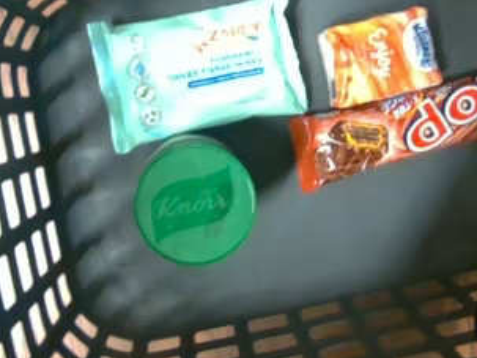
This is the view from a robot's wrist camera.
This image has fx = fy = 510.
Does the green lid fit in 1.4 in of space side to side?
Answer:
nope
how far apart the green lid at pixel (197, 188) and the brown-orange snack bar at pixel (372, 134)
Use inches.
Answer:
5.5 in
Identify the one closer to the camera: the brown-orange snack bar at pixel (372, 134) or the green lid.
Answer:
the green lid
